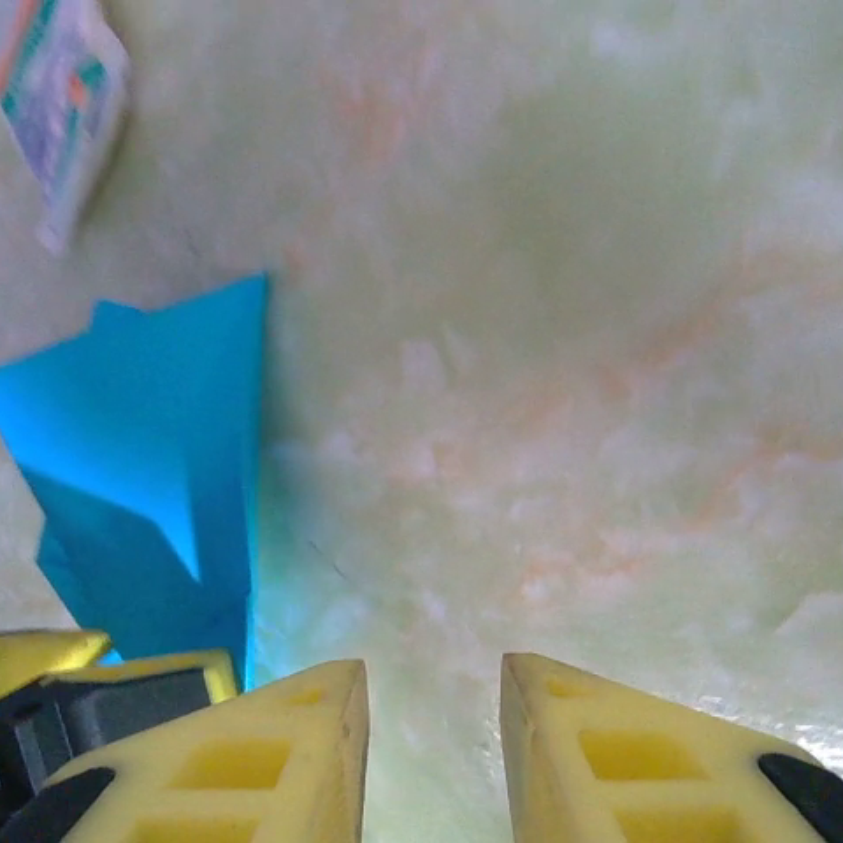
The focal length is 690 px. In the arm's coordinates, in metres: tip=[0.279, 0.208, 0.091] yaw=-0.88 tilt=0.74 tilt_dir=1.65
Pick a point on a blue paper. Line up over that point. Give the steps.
Blue paper: pixel (129, 422)
Going straight down, the gripper lands at: (638, 568)
Gap right in the picture ≈ -0.144 m
Gap up in the picture ≈ 0.035 m
Picture right, in the arm's axes = (cos(yaw), sin(yaw)) = (cos(-0.88), sin(-0.88)) = (0.637, -0.771)
Picture up, in the arm's axes = (-sin(yaw), cos(yaw)) = (0.771, 0.637)
Move = gap right * picture right + gap up * picture up = -0.144 * (0.637, -0.771) + 0.035 * (0.771, 0.637) = (-0.065, 0.133) m
Target = tip + move = (0.279, 0.208) + (-0.065, 0.133) = (0.214, 0.341) m
Distance to move = sqrt((-0.065)^2 + 0.133^2) = 0.148 m
Lined up before moving (within 0.02 m)? 0.148 >= 0.02, so no
